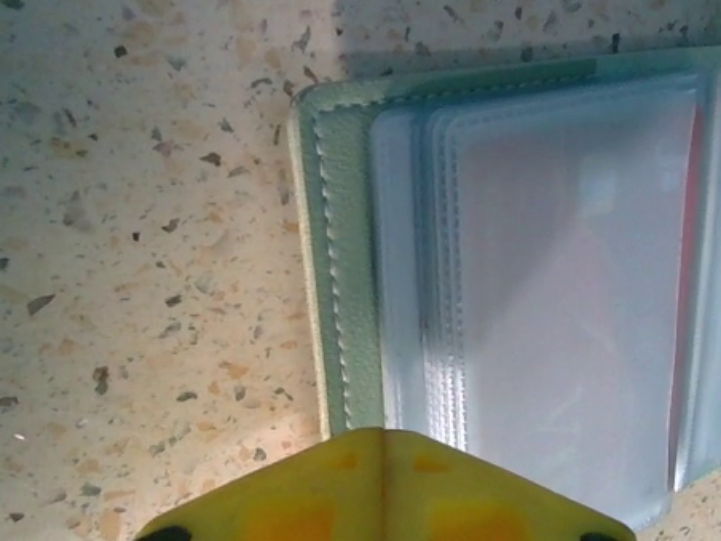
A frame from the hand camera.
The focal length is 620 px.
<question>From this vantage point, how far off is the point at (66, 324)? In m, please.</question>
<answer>Estimated at 0.087 m.</answer>
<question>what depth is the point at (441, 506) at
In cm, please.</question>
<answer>Looks like 7.1 cm.</answer>
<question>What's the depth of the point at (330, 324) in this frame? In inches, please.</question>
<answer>The point at (330, 324) sits about 4.0 in away.</answer>
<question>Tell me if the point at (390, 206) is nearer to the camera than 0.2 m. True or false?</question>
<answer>true</answer>
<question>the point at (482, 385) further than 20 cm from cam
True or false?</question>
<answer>false</answer>
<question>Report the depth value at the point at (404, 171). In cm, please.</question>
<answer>It's about 9.4 cm away.</answer>
